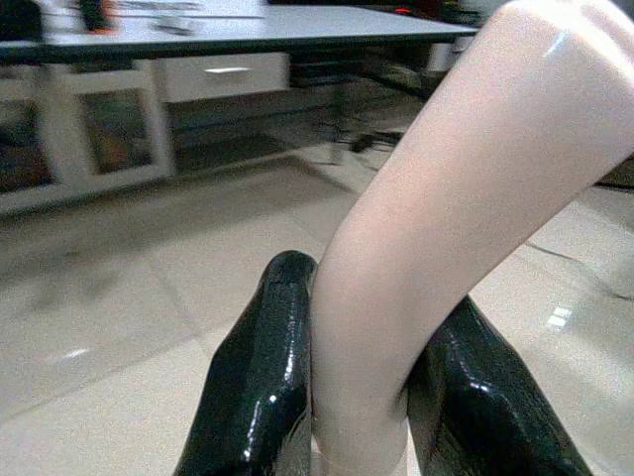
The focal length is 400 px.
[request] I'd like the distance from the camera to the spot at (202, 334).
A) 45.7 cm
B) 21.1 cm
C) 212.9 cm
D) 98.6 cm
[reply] D
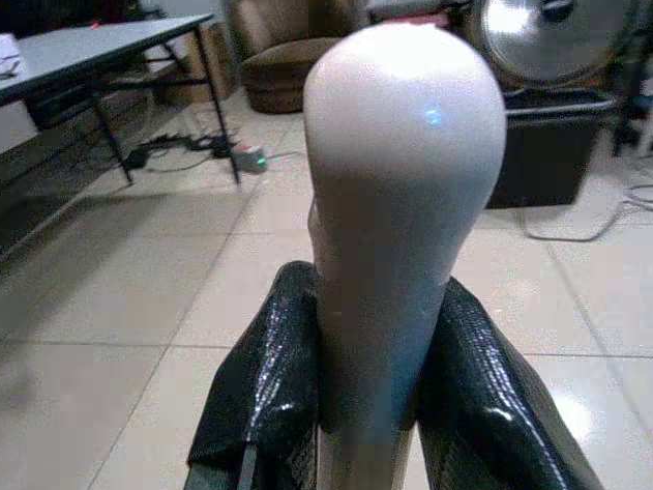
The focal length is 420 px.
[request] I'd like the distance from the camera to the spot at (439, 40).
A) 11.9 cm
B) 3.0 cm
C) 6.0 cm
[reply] C
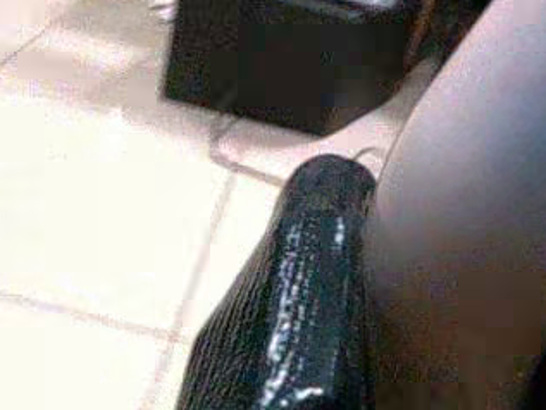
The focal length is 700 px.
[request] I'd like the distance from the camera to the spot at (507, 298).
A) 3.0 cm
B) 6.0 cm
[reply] B
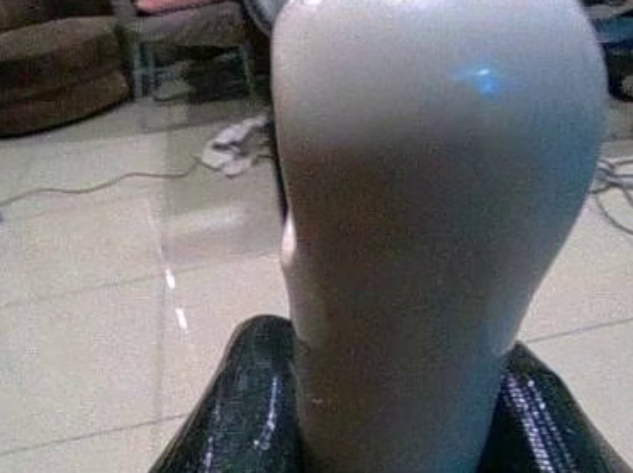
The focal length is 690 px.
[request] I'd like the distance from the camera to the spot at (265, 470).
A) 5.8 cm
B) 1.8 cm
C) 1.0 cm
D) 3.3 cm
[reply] A
